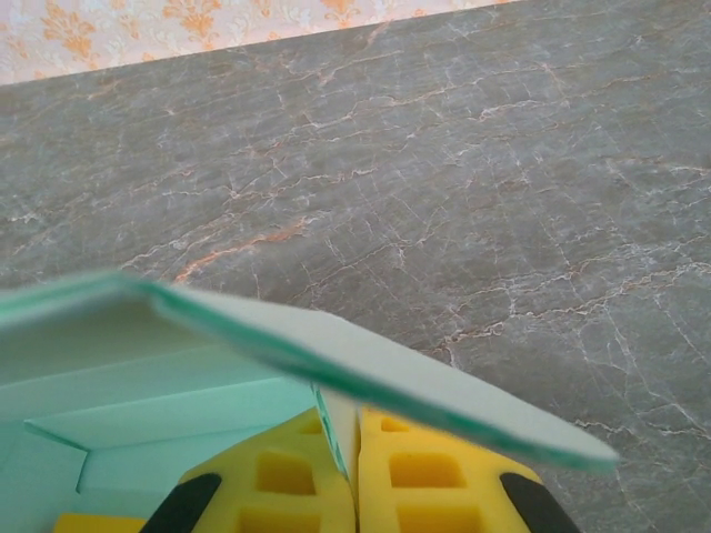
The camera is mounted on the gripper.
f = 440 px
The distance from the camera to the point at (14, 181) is 355 millimeters.
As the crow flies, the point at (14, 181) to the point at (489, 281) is 384 millimeters.
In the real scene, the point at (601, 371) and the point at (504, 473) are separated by 136 millimeters, point to point.
